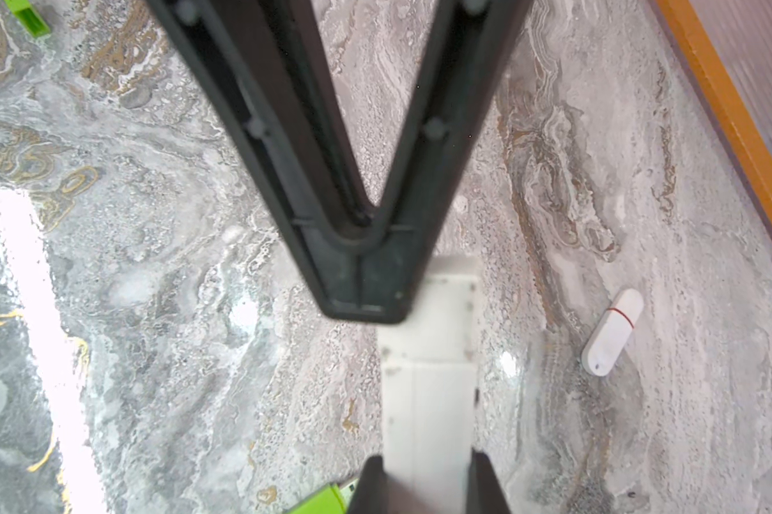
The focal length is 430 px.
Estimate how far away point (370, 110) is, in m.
0.257
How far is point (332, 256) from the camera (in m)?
0.066
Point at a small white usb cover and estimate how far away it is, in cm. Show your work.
Location: (619, 320)
Opposite edges: (590, 372), (635, 290)
Size in the image = √((635 - 590)² + (372 - 290)²) = 94 px
True size ≈ 5.8 cm
Depth = focal length × true size / size in the image = 430 × 5.8 / 94 = 26.5 cm
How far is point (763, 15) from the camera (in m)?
0.364
